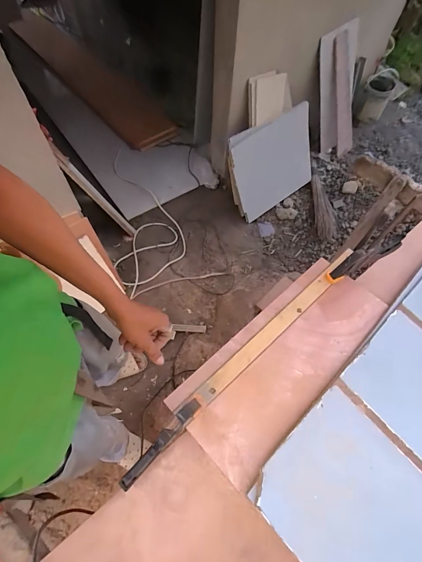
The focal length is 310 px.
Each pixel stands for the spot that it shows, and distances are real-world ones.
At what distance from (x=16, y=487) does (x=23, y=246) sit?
321mm

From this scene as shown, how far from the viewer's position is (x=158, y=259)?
153.8 cm

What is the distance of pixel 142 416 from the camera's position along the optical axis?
3.828 feet

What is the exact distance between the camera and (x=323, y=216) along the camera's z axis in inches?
64.63

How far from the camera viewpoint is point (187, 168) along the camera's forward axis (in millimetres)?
1782

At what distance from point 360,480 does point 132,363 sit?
0.904 metres

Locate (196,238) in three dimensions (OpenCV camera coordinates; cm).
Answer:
(-7.8, -21.7, 159.0)

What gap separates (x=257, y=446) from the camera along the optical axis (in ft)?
1.930

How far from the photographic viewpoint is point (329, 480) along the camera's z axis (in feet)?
1.737

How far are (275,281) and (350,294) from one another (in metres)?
0.693

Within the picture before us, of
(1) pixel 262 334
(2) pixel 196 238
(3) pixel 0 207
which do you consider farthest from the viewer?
(2) pixel 196 238

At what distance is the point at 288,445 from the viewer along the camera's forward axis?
552mm

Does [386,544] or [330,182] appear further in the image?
[330,182]

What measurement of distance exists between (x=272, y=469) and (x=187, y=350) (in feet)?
2.677

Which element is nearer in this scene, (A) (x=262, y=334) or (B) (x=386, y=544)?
(B) (x=386, y=544)

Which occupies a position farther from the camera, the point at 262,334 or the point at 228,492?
the point at 262,334

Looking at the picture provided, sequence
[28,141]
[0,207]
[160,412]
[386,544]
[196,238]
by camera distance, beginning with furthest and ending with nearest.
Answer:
1. [196,238]
2. [160,412]
3. [28,141]
4. [386,544]
5. [0,207]

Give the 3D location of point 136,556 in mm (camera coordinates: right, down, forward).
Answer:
(-129, 478, 508)

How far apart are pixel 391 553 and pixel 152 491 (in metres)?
0.412

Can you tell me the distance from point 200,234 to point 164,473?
1.202 metres

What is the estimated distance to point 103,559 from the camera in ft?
1.655

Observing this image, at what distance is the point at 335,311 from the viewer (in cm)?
73.7

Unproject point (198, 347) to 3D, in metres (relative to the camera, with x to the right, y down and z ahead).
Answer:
(-0.057, 0.290, 1.319)
